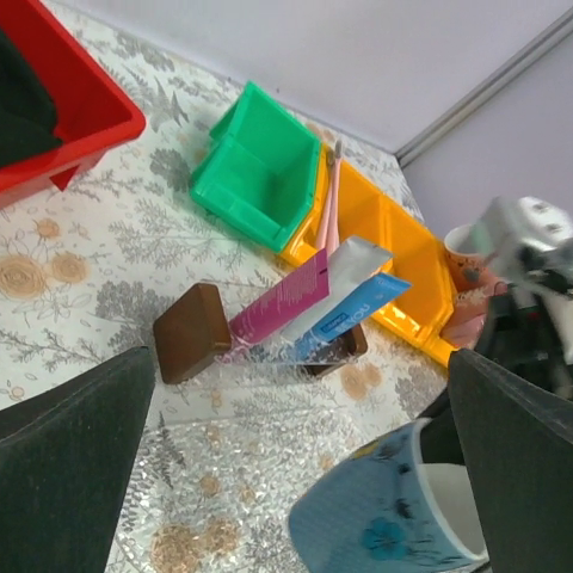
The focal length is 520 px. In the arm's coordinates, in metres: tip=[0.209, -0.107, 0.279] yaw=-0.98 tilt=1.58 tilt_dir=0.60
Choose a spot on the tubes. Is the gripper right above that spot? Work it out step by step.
Tubes: at (278, 303)
Spot straight below the gripper: (22, 546)
Offset right in the image ≈ 0.099 m
Offset up in the image ≈ 0.169 m
Image right, in the arm's axes = (cos(yaw), sin(yaw)) = (cos(-0.98), sin(-0.98)) = (0.557, -0.830)
Image up, in the arm's axes = (-sin(yaw), cos(yaw)) = (0.830, 0.557)
Move = offset right × image right + offset up × image up = 0.099 × (0.557, -0.830) + 0.169 × (0.830, 0.557) = (0.195, 0.012) m
New position = tip + move = (0.209, -0.107) + (0.195, 0.012) = (0.404, -0.095) m
Length of the move = √(0.195² + 0.012²) = 0.195 m
Lined up (within 0.02 m)? 0.195 ≥ 0.02, so no
